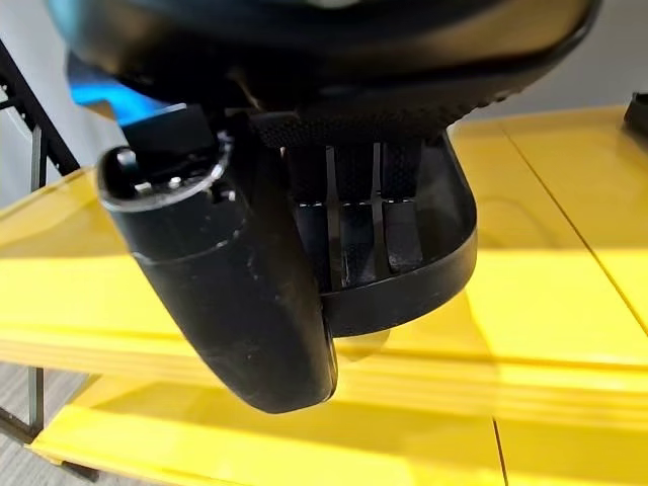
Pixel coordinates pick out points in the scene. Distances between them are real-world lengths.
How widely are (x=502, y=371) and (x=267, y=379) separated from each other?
15.3cm

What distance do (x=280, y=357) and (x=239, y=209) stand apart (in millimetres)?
37

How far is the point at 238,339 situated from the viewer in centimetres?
6.4

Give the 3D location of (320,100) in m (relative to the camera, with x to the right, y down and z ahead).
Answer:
(-0.001, -0.026, 0.053)

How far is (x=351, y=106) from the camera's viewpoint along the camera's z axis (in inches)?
2.12

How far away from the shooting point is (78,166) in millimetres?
717

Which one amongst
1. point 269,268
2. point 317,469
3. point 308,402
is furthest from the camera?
point 317,469

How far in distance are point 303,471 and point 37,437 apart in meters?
0.575

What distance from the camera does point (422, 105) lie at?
5.6 centimetres

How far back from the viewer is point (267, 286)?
6.1 cm

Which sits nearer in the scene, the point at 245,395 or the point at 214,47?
the point at 214,47

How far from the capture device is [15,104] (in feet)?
1.911

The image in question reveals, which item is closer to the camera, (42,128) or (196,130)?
(196,130)

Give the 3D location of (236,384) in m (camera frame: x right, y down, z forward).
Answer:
(-0.021, 0.032, 0.073)

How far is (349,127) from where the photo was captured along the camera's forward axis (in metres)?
0.064

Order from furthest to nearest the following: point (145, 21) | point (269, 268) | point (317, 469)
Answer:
point (317, 469) → point (269, 268) → point (145, 21)

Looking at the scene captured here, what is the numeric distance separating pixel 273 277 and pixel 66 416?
87.2cm

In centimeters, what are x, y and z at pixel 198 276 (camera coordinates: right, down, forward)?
(-2.2, 0.5, 5.4)

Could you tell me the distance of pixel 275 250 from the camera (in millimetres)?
60

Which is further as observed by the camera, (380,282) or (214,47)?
(380,282)

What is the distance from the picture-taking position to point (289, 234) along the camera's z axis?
6.5 centimetres

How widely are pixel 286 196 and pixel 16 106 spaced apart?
831mm
